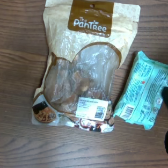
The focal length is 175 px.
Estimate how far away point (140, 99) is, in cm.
30.1
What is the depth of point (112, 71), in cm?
29.1
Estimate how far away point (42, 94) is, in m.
0.30
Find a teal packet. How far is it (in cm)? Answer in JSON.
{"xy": [144, 93], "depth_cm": 30.0}
